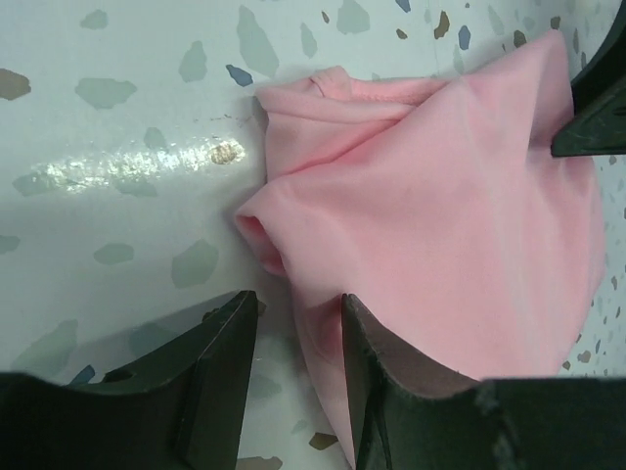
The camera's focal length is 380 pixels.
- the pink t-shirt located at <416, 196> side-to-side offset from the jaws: 5 cm to the right
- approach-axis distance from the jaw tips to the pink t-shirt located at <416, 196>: 4 cm
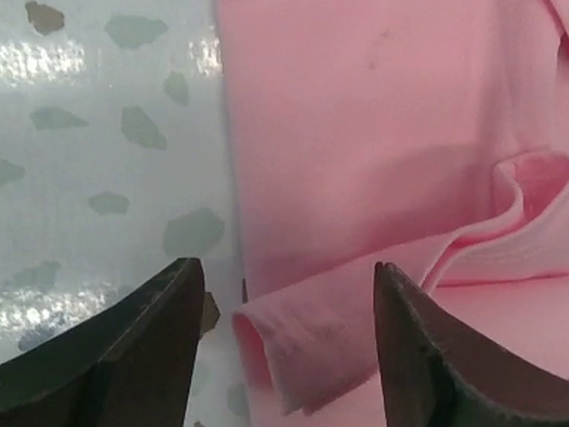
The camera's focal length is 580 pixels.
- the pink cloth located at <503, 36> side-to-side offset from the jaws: 7 cm to the right
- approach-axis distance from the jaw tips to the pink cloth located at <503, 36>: 8 cm
